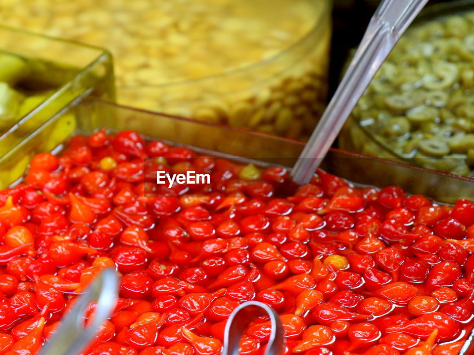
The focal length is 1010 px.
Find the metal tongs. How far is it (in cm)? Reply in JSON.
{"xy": [245, 321], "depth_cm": 46.9}
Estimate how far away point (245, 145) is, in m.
0.697
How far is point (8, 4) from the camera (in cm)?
93.2
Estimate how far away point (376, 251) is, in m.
0.607
